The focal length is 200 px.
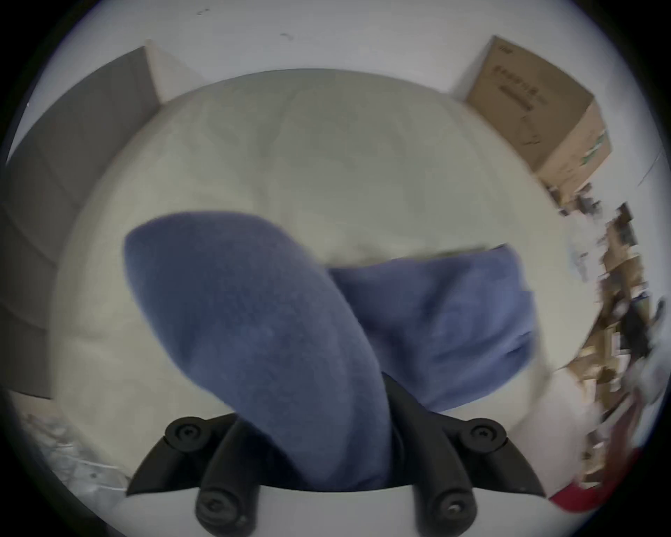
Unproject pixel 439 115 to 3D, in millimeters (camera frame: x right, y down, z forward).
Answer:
(317, -470, 432)

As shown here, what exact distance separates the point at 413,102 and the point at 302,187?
0.552 metres

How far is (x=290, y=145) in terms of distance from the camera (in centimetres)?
29.7

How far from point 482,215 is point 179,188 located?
51.5 cm

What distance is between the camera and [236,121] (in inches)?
13.56

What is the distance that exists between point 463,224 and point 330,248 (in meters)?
0.207

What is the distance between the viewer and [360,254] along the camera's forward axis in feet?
0.721

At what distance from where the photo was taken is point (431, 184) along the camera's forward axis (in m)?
0.281

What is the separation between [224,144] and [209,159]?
0.163ft

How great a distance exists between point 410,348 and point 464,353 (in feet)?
0.204

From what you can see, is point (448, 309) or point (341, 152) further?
point (341, 152)

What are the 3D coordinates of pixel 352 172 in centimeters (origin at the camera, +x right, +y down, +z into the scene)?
(2.5, -14.6, 27.4)

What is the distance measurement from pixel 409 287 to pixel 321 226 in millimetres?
123

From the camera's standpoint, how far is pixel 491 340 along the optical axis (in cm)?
15.6

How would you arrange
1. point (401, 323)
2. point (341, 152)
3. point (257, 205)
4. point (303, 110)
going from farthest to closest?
point (303, 110) > point (341, 152) > point (257, 205) > point (401, 323)

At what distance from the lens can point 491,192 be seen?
301 mm

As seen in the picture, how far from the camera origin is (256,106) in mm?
382

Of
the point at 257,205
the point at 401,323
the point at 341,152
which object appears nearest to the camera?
the point at 401,323

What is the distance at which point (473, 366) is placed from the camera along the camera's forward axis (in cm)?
15.2

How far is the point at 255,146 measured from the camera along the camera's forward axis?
294 mm

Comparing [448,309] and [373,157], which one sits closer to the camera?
[448,309]

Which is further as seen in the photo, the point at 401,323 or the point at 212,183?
the point at 212,183

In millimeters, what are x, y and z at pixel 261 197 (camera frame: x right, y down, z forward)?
(-99, -96, 243)
